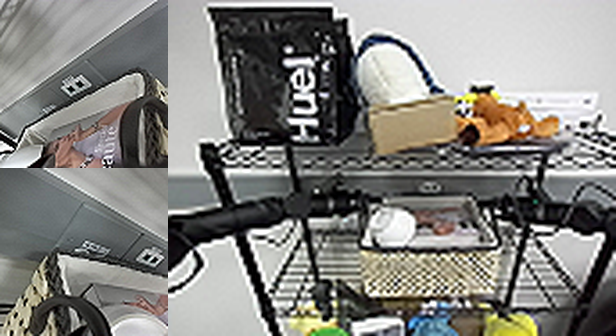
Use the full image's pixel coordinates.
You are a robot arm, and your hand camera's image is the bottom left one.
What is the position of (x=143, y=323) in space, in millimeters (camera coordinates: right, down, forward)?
(58, 71, 167)

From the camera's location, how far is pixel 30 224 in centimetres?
24.0

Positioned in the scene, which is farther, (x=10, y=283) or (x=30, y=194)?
(x=10, y=283)

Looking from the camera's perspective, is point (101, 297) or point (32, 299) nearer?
point (32, 299)

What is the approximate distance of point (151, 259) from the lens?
14.16 inches

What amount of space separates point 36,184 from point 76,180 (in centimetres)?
7.0

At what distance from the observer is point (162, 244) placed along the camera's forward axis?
13.50 inches

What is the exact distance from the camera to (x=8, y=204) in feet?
0.71

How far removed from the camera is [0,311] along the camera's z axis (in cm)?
34.9

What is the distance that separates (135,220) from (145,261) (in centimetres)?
9.0

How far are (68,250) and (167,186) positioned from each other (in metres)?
0.21

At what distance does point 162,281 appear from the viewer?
36.0 centimetres

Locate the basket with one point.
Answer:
(40,301)

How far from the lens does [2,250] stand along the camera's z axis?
259 mm

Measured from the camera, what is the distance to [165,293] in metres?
0.39

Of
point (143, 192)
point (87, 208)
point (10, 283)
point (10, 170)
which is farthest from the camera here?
point (10, 283)

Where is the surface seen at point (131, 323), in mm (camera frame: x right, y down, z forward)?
(46, 70, 167)

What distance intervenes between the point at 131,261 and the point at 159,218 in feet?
0.36
